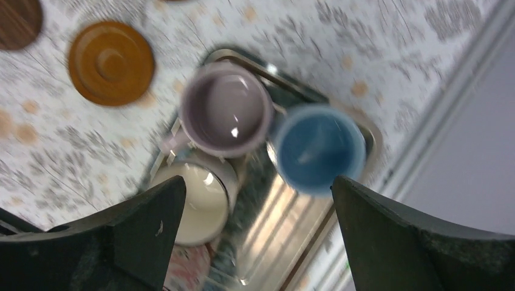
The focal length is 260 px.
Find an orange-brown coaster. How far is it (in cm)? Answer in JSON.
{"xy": [112, 65], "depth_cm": 33.5}
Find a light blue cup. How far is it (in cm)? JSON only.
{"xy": [317, 140], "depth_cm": 34.7}
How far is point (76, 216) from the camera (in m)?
0.370
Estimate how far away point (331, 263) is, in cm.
37.6
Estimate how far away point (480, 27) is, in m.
0.333
